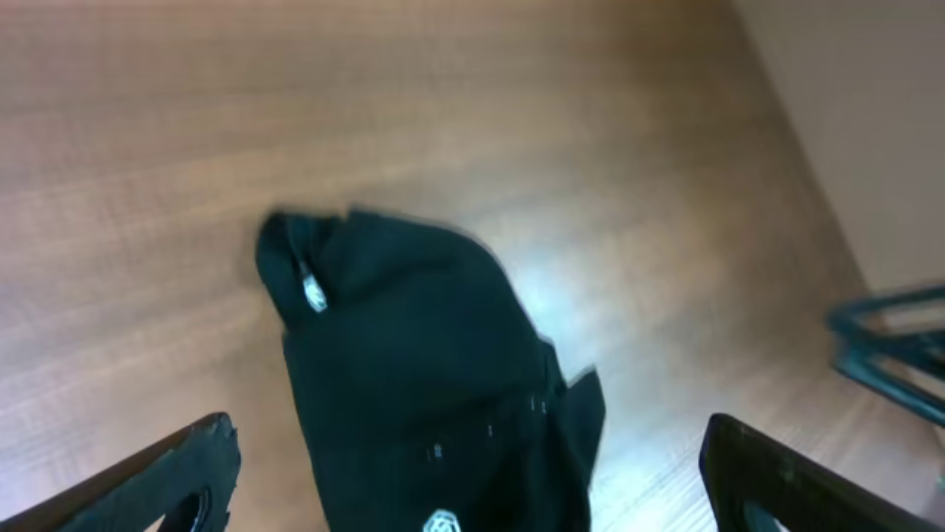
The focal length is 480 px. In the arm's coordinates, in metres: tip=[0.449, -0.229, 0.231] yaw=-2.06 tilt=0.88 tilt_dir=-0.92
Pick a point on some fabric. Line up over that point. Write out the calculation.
Fabric: at (451, 427)
Going straight down, the gripper lands at: (294, 425)
Error right in the picture ≈ 0.080 m
Error up in the picture ≈ -0.001 m
Picture right, in the arm's axes = (cos(yaw), sin(yaw)) = (cos(-2.06), sin(-2.06)) = (-0.470, -0.883)
Picture up, in the arm's axes = (-sin(yaw), cos(yaw)) = (0.883, -0.470)
Move = error right · picture right + error up · picture up = 0.080 · (-0.470, -0.883) + (-0.001) · (0.883, -0.470) = (-0.038, -0.070) m
Target = tip + move = (0.449, -0.229) + (-0.038, -0.070) = (0.411, -0.299) m
Distance to move = √((-0.038)² + (-0.070)²) = 0.080 m
Already lined up (within 0.02 m)? 0.080 ≥ 0.02, so no
